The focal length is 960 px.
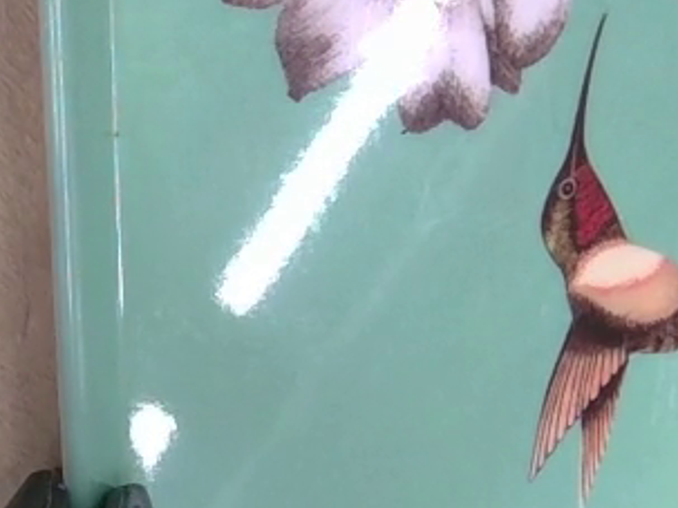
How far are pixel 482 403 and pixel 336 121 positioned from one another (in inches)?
2.30

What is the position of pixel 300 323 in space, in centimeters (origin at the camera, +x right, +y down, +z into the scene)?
(-0.7, 1.1, 15.7)

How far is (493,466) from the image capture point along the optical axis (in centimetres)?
18.1

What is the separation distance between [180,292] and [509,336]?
2.41 inches

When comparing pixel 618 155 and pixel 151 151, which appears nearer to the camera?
pixel 151 151

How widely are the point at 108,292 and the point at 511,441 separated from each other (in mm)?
81

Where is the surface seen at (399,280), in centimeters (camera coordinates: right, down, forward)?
(0.9, 0.5, 16.3)

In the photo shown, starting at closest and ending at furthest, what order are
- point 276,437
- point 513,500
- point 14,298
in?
1. point 14,298
2. point 276,437
3. point 513,500

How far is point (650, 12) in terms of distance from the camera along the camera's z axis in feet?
0.568

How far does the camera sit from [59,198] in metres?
0.135

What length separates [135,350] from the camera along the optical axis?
0.476ft

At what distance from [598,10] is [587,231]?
3.6cm

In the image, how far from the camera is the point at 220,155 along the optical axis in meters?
0.145

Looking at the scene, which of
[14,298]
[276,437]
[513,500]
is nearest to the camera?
[14,298]

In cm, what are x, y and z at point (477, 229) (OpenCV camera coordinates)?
(2.2, -0.4, 16.8)

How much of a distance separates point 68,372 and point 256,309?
0.031 meters

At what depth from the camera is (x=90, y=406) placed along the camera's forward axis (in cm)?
14.3

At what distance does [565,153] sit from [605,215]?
0.015m

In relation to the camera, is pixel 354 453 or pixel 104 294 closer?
pixel 104 294

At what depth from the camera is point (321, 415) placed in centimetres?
16.2

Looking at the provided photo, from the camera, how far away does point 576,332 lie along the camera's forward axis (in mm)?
182

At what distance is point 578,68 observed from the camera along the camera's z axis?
0.170 meters

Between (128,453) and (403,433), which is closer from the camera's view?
(128,453)
